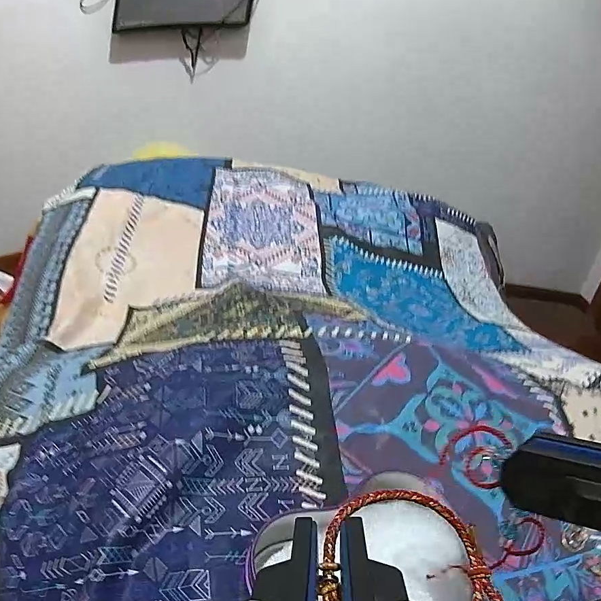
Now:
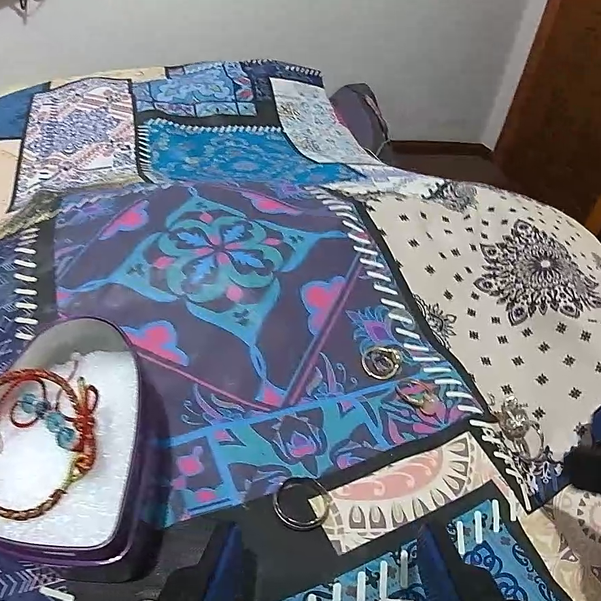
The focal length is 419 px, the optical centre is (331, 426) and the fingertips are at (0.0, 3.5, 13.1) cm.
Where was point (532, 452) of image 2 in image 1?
out of view
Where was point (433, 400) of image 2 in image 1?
out of view
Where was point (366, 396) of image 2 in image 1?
[567, 564]
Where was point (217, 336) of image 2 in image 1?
[475, 502]
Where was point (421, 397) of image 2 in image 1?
[598, 568]
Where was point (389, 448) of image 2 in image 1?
out of view
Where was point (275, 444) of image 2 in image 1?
[520, 596]
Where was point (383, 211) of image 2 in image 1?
[572, 405]
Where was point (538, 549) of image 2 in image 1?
out of view
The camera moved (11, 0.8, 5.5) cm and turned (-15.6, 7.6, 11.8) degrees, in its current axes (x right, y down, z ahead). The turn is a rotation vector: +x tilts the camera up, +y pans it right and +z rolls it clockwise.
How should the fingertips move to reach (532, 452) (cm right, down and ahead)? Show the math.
Same point in image 1: out of view, so can't triangulate
Depth ≈ 20.0 cm
Right of the camera ≈ 10.5 cm
Down from the camera ≈ 1.4 cm
From the fingertips = (right, down, depth) - fingertips = (10.5, 1.4, 20.0) - (0.0, 3.5, 13.1) = (10.5, -2.1, 6.9) cm
Between the fingers? no
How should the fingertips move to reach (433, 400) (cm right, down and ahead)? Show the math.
Same point in image 1: out of view, so can't triangulate
Depth ≈ 20.6 cm
Right of the camera = (x - centre x) · depth / focal length = (433 - 331) · 20.6 / 419 = 5.0 cm
Down from the camera = (y - centre y) · depth / focal length = (400 - 426) · 20.6 / 419 = -1.3 cm
From the fingertips = (right, down, depth) - fingertips = (5.0, -1.3, 20.6) - (0.0, 3.5, 13.1) = (5.0, -4.8, 7.5) cm
Between the fingers? no
